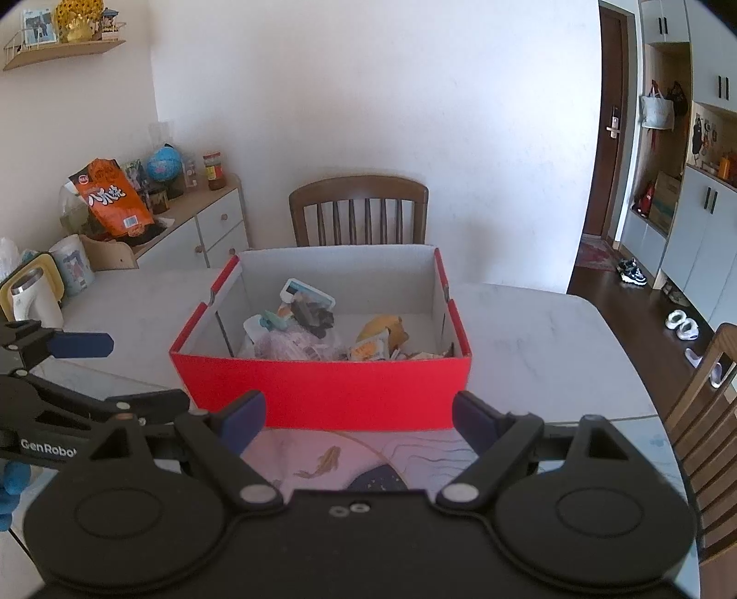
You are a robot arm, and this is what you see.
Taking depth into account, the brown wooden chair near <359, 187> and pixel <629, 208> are ninety-eight inches apart.
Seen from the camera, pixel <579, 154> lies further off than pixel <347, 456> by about twenty-three inches.
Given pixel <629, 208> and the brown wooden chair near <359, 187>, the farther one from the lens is pixel <629, 208>.
